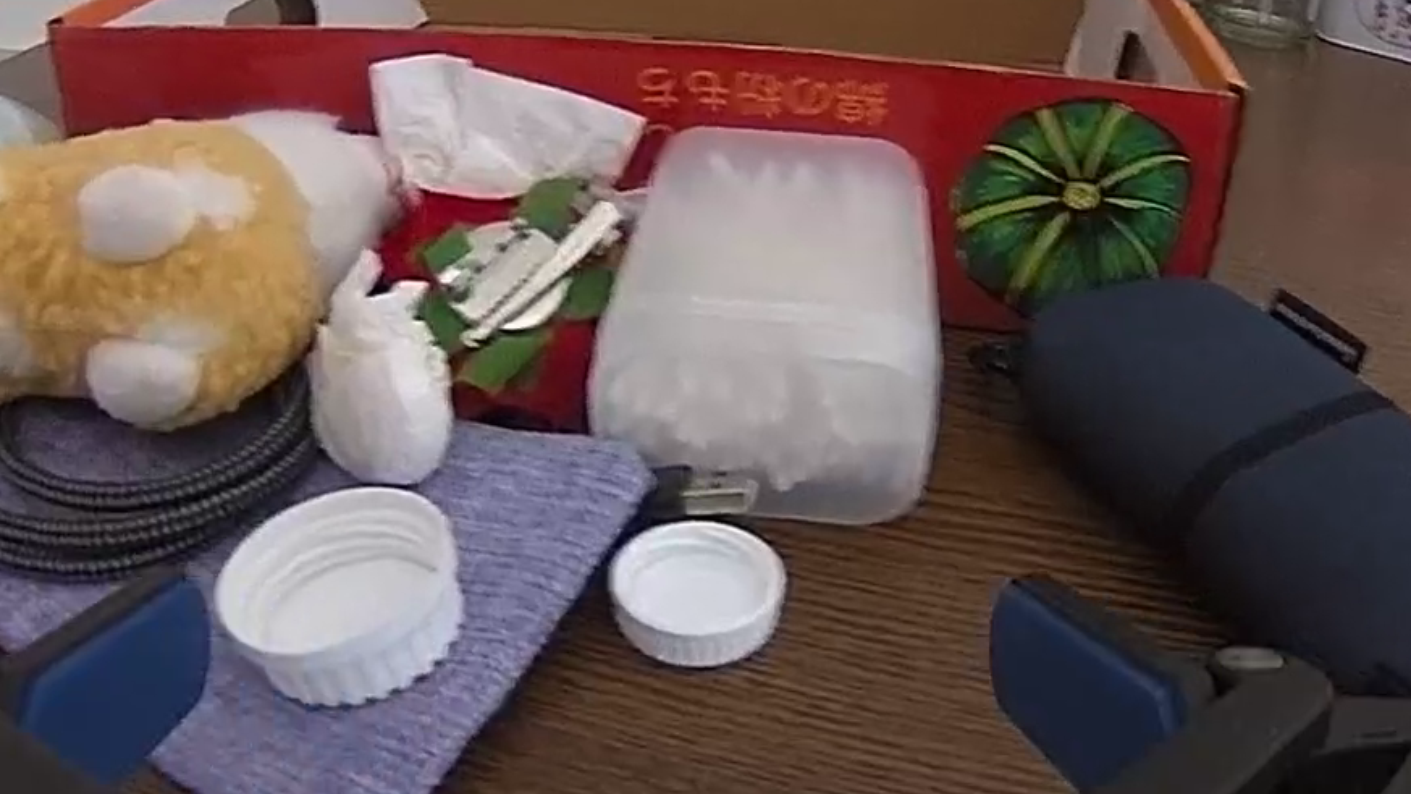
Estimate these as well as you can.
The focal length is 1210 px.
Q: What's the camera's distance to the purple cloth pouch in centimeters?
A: Looks like 17.6 cm.
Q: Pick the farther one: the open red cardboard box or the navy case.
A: The open red cardboard box is the farther one.
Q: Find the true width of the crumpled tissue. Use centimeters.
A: 2.9 cm
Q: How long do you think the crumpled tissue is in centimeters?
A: around 6.3 cm
